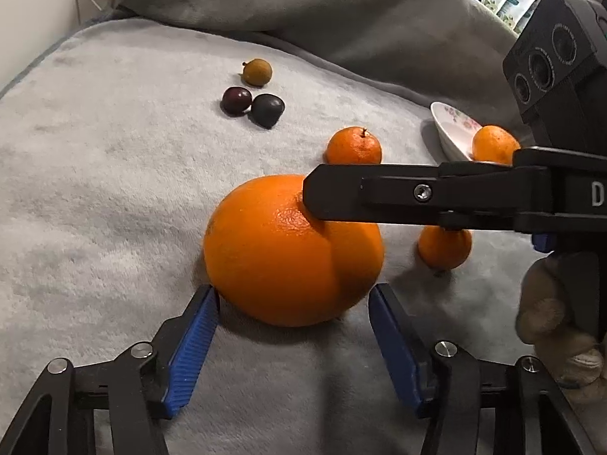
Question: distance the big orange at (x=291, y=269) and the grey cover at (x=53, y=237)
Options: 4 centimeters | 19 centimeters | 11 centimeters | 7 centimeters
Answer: 11 centimeters

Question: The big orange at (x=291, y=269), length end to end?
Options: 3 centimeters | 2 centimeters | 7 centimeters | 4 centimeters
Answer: 7 centimeters

